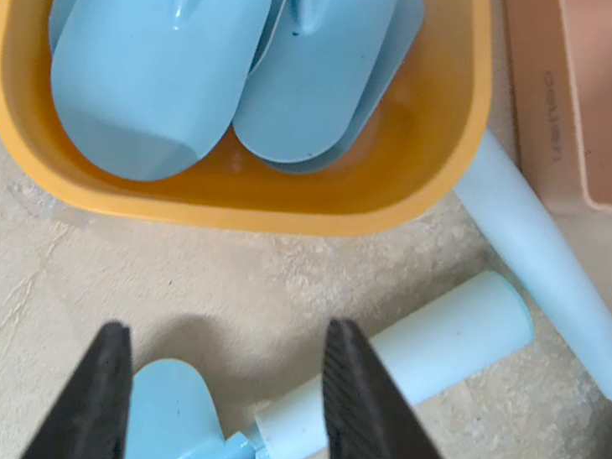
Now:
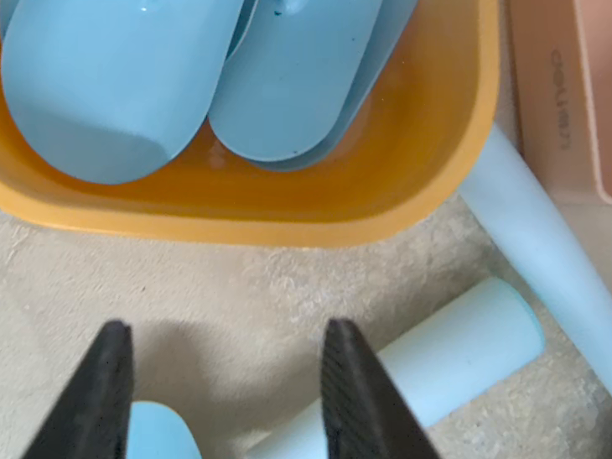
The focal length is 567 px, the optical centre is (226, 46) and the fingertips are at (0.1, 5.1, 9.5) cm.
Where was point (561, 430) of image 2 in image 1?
[556, 427]
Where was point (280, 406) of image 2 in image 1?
[286, 380]
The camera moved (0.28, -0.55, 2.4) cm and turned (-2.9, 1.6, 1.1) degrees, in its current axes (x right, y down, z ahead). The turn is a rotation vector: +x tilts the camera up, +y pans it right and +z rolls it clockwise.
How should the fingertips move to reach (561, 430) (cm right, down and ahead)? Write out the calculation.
Match in image 1: (556, 427)
Lens distortion: small
With the camera's turn undone = (556, 427) rotated by (2.9, -1.6, -1.1) degrees = (532, 375)
Shift in y = 375 - 430 = -55 px
Pixels from centre = 375 - 46 = 329 px
Depth = (focal length * move down - pixels from centre * move ahead) / shift = (567 * (-0.55) - 329 * 2.4) / (-55) = (-311.85 - 789.6) / (-55) = -1101.45 / (-55) = 20.0 cm
Right of the camera ~ 11.9 cm
Down from the camera ~ 12.7 cm
Offset = (right, down, depth) - fingertips = (11.9, 12.7, 20.0) - (0.1, 5.1, 9.5) = (11.8, 7.6, 10.5) cm
Would the fingertips close on that exact spot? no
